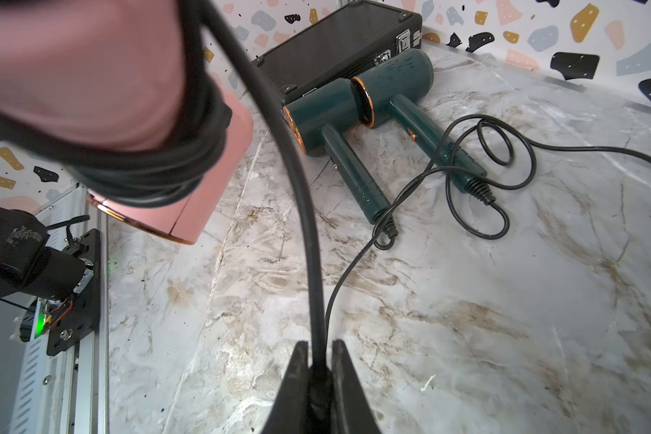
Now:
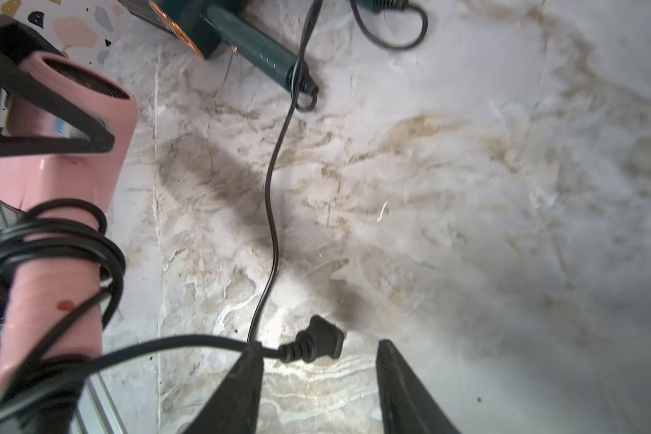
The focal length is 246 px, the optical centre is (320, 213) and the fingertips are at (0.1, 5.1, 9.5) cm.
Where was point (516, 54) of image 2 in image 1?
[586, 296]
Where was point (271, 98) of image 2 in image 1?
[351, 216]
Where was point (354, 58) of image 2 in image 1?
[435, 220]
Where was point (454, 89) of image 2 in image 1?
[521, 297]
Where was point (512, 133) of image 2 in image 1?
[571, 373]
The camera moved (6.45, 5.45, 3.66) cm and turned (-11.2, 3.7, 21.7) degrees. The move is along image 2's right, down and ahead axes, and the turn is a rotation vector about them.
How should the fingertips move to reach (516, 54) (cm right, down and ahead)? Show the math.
Match in image 1: (586, 296)
Lens distortion: small, but non-square pixels can throw off triangulation
Depth by eye ≈ 19.7 cm
Right of the camera ≈ 15.8 cm
Down from the camera ≈ -11.9 cm
From the fingertips = (right, down, depth) - fingertips = (15.8, -11.9, 19.7) - (0.1, 5.1, 9.5) = (15.7, -17.0, 10.2) cm
Would the fingertips close on that exact spot? no
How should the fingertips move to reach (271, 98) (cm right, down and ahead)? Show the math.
Match in image 1: (351, 216)
Lens distortion: small, but non-square pixels can throw off triangulation
Depth by eye ≈ 28.5 cm
Right of the camera ≈ -5.7 cm
Down from the camera ≈ -12.5 cm
From the fingertips = (right, down, depth) - fingertips = (-5.7, -12.5, 28.5) - (0.1, 5.1, 9.5) = (-5.8, -17.6, 19.0) cm
Would the fingertips close on that exact spot? no
